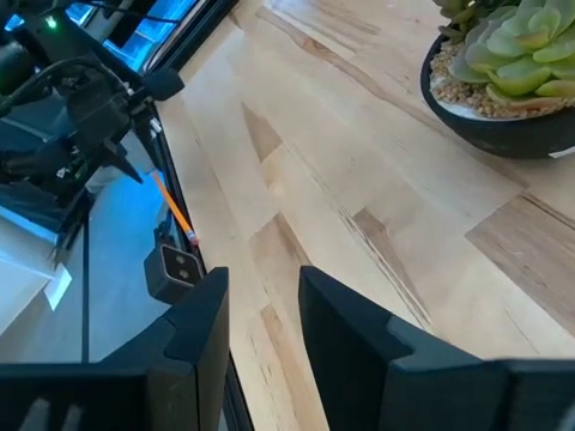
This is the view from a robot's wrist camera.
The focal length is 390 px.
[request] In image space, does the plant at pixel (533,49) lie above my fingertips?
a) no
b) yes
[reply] b
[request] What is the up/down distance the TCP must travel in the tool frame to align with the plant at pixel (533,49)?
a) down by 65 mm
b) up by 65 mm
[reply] b
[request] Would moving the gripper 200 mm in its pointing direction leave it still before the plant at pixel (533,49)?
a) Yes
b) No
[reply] b
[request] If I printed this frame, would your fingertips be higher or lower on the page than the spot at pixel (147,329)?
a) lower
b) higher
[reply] b
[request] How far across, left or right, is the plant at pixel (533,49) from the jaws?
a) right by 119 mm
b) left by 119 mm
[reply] a
